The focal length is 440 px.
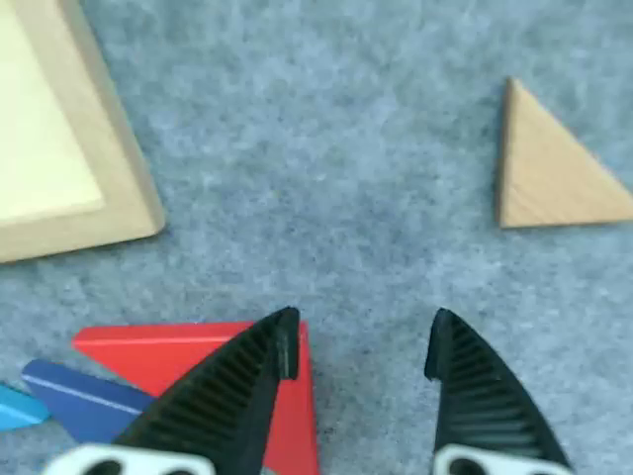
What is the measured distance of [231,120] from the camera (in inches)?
4.22

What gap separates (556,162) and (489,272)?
36 millimetres

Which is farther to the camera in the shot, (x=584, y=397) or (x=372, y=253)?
(x=584, y=397)

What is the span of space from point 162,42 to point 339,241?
0.209 ft

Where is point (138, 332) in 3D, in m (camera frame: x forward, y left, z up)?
(0.131, 0.055, -0.028)

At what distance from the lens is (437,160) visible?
0.110m

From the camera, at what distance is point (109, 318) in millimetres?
134

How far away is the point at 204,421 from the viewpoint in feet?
0.274

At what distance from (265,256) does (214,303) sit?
22 mm

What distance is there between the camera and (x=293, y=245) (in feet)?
0.399

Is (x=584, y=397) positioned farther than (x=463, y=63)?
Yes

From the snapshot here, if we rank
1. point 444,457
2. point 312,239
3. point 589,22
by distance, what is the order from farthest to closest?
point 312,239
point 589,22
point 444,457

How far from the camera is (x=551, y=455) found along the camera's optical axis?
7.5 cm

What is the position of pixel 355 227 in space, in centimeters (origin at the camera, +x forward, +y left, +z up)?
(11.9, -0.8, 0.3)

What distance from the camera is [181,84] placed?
0.341ft

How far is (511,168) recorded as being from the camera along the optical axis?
102 mm

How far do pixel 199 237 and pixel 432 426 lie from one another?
9.7cm

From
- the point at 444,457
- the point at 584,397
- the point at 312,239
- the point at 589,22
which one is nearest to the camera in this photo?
the point at 444,457

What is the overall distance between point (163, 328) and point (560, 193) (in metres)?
0.113

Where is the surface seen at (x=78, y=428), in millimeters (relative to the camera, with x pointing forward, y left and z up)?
(146, 81, -62)

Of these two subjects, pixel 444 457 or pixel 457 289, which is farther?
pixel 457 289

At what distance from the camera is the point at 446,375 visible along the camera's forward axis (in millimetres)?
97
